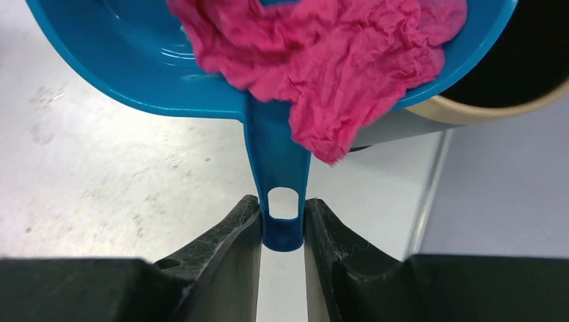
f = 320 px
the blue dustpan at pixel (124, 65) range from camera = 9.7 centimetres
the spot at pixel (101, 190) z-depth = 39.8 centimetres
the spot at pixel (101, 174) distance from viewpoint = 39.8 centimetres
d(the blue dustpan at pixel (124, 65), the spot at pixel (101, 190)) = 35.5 centimetres
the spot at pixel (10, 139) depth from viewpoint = 38.0 centimetres
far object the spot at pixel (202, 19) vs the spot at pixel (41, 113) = the spot at pixel (41, 113)
